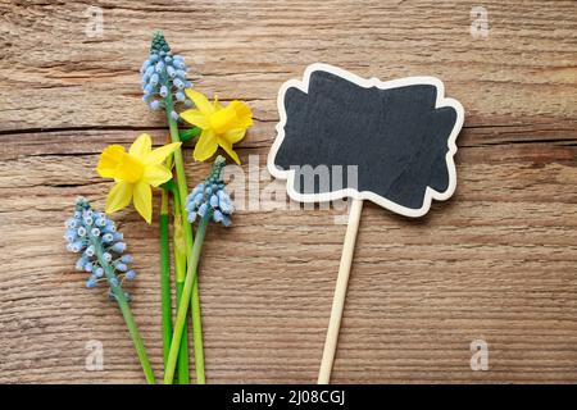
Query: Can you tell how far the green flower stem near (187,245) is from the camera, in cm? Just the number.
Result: 56.2
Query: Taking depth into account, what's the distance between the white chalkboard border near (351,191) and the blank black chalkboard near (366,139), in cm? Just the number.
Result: 2.8
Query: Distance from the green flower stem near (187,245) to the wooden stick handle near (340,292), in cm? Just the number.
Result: 8.1
